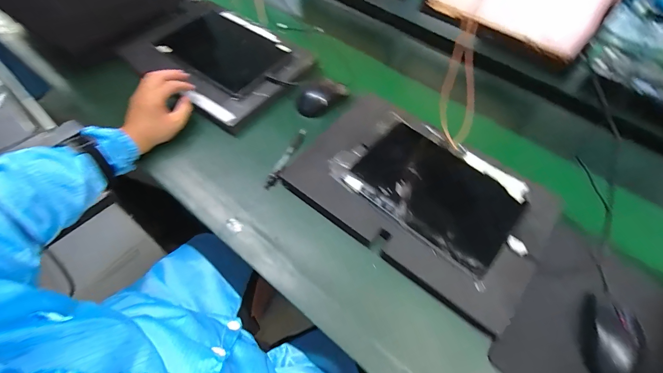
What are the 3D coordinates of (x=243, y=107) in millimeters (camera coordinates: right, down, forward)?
(-166, -148, 584)

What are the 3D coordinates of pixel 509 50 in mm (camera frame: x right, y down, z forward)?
(422, -321, 736)

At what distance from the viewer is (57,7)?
1.838 feet

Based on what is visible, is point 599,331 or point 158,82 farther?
point 158,82

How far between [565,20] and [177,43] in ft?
2.59

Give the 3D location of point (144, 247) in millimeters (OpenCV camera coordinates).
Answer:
(-504, 165, 840)

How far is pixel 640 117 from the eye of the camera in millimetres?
629

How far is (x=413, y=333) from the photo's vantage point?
0.42 m

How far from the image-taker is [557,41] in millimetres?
651

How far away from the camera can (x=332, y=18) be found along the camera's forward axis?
906mm

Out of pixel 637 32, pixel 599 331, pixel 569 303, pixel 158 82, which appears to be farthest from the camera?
pixel 637 32

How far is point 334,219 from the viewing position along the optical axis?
48.9 cm

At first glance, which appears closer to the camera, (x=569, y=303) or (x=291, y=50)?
(x=569, y=303)

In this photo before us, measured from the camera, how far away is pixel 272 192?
0.52 meters

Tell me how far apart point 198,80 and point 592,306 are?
731 millimetres

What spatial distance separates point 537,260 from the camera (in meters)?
0.44

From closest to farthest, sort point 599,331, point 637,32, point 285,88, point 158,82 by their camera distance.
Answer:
point 599,331
point 158,82
point 285,88
point 637,32

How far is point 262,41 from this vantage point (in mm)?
648

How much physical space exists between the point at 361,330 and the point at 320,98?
419 millimetres

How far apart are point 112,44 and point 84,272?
1.779 ft

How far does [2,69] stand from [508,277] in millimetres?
1173

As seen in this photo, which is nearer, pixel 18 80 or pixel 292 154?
pixel 292 154

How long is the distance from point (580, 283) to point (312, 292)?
0.40m
